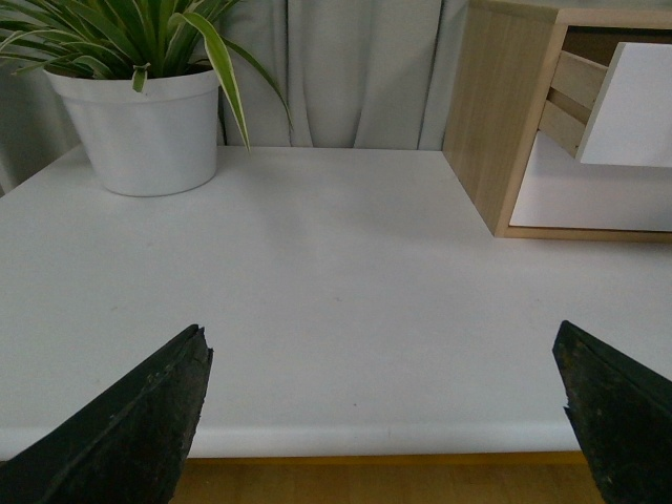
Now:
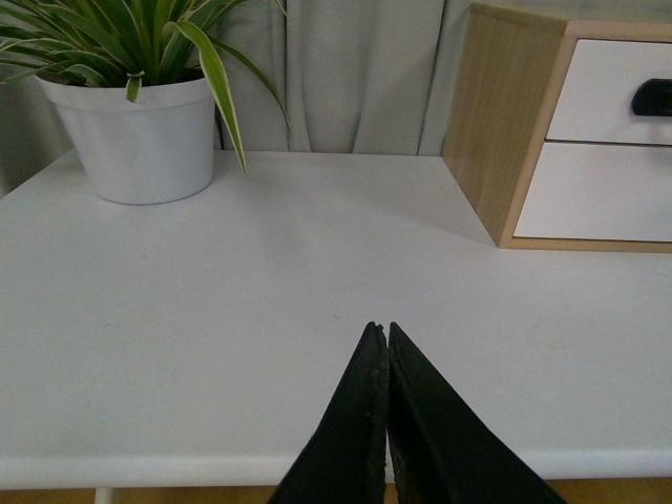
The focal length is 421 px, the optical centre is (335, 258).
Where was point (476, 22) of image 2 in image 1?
[473, 17]
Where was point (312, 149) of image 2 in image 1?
[314, 144]
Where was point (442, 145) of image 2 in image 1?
[442, 140]
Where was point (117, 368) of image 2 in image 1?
[124, 347]
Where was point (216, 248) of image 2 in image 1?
[220, 237]
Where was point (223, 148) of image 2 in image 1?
[226, 143]
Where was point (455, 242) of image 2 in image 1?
[453, 231]
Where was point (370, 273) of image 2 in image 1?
[370, 260]
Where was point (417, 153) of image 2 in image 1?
[417, 148]
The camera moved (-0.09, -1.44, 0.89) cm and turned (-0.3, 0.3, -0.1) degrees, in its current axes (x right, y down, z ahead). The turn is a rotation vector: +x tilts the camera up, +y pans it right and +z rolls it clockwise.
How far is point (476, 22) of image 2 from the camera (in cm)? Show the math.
Match in image 1: (473, 17)
Lens distortion: small
Corrected for the turn = (473, 17) rotated by (0.3, -0.3, 0.1) degrees = (471, 15)
Parallax in y = 15 − 22 = -7 px, too small to triangulate
Depth ≈ 50.3 cm
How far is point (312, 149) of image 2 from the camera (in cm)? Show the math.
Match in image 1: (314, 144)
Lens distortion: small
Corrected for the turn = (314, 144) rotated by (0.3, -0.3, 0.1) degrees = (312, 142)
Parallax in y = 142 − 149 = -7 px, too small to triangulate
Depth ≈ 64.2 cm
